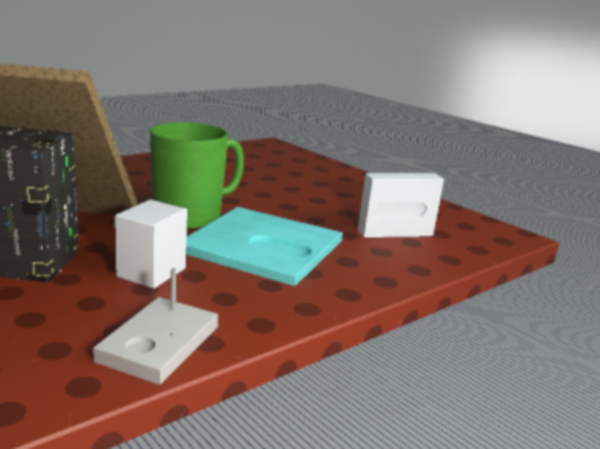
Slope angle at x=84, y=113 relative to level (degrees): 50
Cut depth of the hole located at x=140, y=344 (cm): 0.5
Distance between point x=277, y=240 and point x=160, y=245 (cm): 15.7
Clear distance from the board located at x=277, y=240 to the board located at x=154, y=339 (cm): 10.6
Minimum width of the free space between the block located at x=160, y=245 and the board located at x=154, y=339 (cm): 3.7
